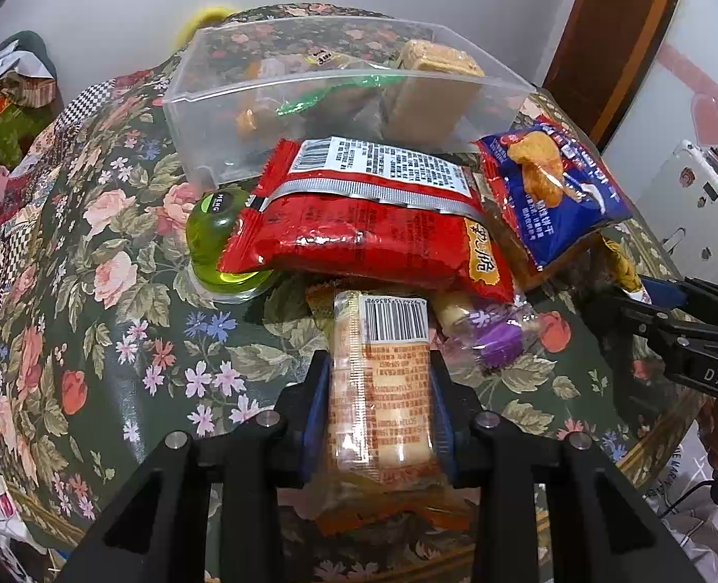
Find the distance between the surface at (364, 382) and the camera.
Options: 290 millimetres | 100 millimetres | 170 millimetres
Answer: 100 millimetres
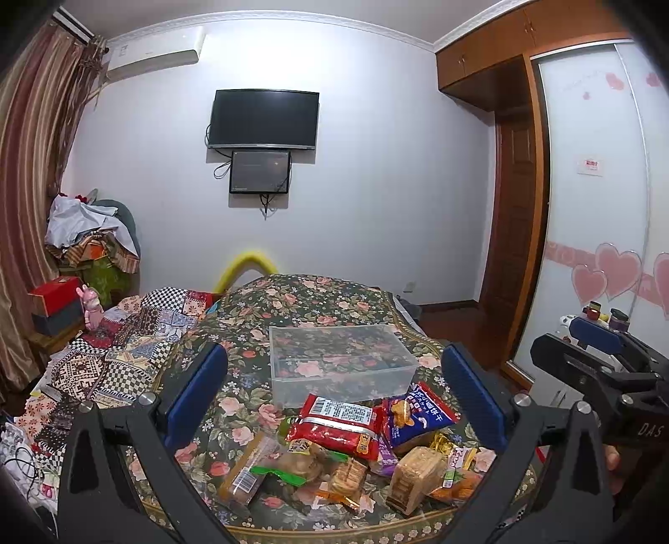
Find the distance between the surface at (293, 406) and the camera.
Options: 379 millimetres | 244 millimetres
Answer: 379 millimetres
